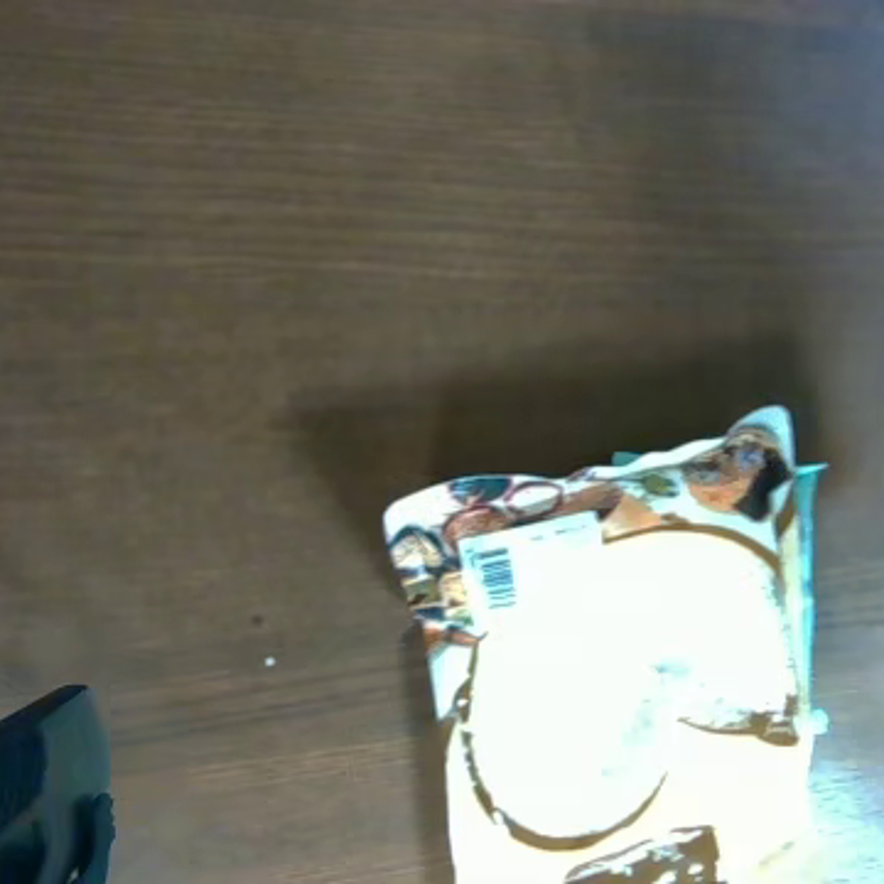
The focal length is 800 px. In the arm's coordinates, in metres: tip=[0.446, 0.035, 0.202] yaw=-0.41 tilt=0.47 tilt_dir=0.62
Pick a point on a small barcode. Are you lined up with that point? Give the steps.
Small barcode: pixel (494, 568)
Going straight down, the gripper lands at: (354, 504)
Offset right in the picture: about 0.045 m
Offset up in the picture: about -0.019 m
Picture right, in the arm's axes = (cos(yaw), sin(yaw)) = (cos(-0.41), sin(-0.41)) = (0.917, -0.399)
Picture up, in the arm's axes = (-sin(yaw), cos(yaw)) = (0.399, 0.917)
Move = offset right * picture right + offset up * picture up = 0.045 * (0.917, -0.399) + (-0.019) * (0.399, 0.917) = (0.034, -0.035) m
New position = tip + move = (0.446, 0.035) + (0.034, -0.035) = (0.480, 0.000) m
Length of the move = sqrt(0.034^2 + (-0.035)^2) = 0.049 m
Lined up (within 0.02 m)? 0.049 >= 0.02, so no
